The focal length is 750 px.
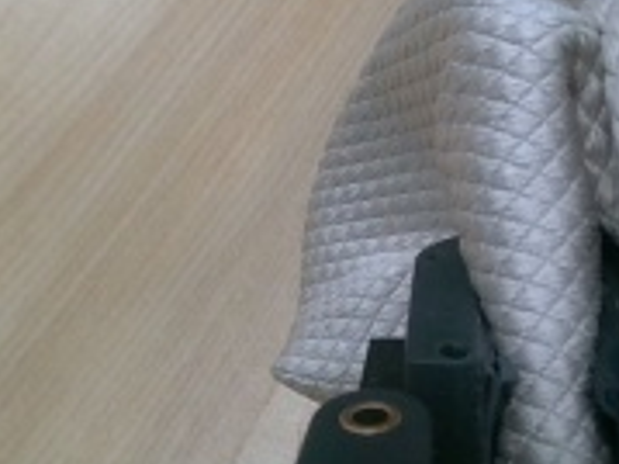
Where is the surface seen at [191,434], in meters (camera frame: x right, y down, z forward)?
(-0.024, 0.043, 0.165)

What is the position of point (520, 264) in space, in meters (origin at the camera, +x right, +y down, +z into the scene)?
(0.023, 0.004, 0.078)

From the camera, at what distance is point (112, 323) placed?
0.179 m

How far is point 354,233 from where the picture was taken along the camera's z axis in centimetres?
11.2

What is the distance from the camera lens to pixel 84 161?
0.199 m

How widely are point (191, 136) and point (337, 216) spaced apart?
0.089 meters

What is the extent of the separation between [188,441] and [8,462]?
0.038 metres

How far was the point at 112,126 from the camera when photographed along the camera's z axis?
201mm

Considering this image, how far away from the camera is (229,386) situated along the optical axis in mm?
168

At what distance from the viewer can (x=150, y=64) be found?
0.208 meters

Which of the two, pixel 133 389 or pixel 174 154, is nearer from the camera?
pixel 133 389

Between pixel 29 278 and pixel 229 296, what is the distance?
0.047 m

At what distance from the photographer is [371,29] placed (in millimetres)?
199

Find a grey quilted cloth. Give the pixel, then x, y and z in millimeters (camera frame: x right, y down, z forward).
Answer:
(499, 171), at (21, -7, 82)

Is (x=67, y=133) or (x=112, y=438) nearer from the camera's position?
(x=112, y=438)

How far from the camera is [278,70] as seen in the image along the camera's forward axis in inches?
7.86

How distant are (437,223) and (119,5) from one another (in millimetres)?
146

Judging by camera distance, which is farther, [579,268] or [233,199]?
[233,199]
